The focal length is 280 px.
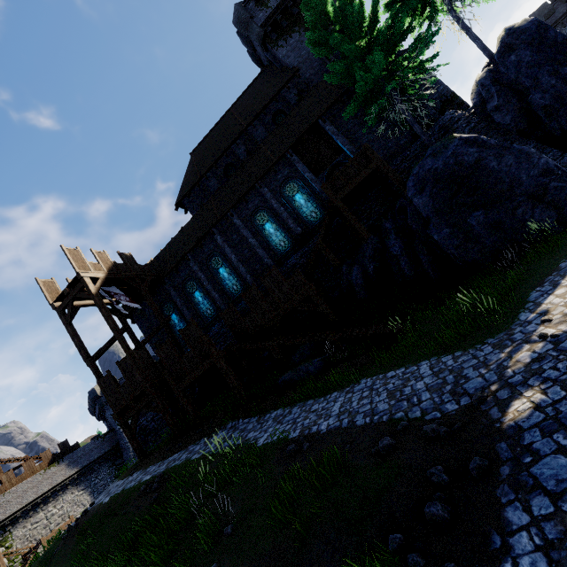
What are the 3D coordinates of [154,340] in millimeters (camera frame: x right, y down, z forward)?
(-11005, 4878, 24203)

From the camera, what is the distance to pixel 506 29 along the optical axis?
46.4 ft

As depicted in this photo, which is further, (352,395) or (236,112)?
(236,112)

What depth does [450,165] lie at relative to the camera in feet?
41.2

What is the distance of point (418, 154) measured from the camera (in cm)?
1716

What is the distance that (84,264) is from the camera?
17875mm

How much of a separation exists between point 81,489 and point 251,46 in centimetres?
5674

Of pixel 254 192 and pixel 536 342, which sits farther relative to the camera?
pixel 254 192

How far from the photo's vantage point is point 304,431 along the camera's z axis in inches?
327

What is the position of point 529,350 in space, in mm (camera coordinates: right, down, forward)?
(4956, 1348, 5715)

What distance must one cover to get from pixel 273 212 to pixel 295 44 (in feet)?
48.1

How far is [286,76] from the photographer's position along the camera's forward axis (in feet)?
76.5

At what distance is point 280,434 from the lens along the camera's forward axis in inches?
355

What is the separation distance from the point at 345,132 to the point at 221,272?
43.6 feet

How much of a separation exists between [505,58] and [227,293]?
20834 mm

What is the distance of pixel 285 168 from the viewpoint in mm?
20359

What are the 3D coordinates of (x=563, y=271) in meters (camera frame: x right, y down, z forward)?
(7.86, -0.34, 7.97)

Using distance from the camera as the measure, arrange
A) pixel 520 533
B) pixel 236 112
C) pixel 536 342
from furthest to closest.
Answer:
pixel 236 112 → pixel 536 342 → pixel 520 533

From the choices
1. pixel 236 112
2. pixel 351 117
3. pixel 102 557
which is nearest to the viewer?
pixel 102 557

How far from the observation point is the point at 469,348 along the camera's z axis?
24.9 ft

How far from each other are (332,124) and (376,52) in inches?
245

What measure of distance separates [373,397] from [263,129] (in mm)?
23103

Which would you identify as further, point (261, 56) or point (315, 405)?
point (261, 56)
